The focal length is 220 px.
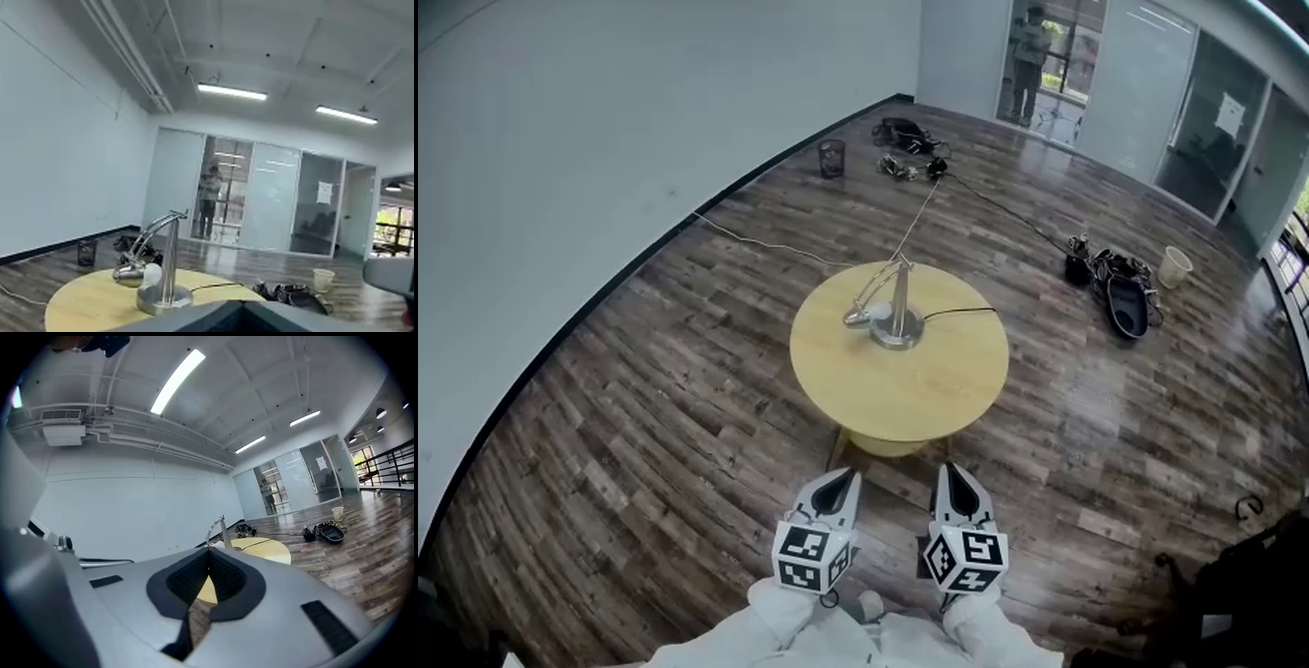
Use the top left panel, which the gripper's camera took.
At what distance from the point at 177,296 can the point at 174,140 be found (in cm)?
480.3

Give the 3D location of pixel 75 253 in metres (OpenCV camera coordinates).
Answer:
(-1.766, 1.106, 2.633)

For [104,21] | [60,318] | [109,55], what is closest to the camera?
[60,318]

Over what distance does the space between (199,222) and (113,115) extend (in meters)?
2.807

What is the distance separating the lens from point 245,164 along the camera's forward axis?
195.46 inches

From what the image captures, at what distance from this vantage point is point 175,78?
4871 millimetres

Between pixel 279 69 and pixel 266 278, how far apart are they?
12.344ft

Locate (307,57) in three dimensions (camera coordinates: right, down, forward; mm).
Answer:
(1847, -2108, 3777)

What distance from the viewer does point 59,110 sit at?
100.25 inches

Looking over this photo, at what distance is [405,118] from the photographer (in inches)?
149.23

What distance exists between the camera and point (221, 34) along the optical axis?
12.537 ft

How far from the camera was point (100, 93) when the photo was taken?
333.7 cm

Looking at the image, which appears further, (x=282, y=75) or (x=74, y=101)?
(x=282, y=75)

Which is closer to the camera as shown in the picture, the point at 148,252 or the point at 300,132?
the point at 148,252

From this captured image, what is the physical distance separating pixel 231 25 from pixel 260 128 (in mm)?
2299

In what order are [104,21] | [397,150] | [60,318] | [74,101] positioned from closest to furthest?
[60,318] → [104,21] → [74,101] → [397,150]

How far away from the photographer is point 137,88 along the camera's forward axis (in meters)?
4.461

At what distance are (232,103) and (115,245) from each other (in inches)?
153.04

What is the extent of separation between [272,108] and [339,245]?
397.6cm

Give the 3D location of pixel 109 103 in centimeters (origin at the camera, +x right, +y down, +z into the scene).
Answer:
(-163.9, -105.4, 361.5)

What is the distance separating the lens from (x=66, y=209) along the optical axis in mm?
2814

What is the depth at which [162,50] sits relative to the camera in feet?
12.598

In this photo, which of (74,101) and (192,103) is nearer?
(74,101)
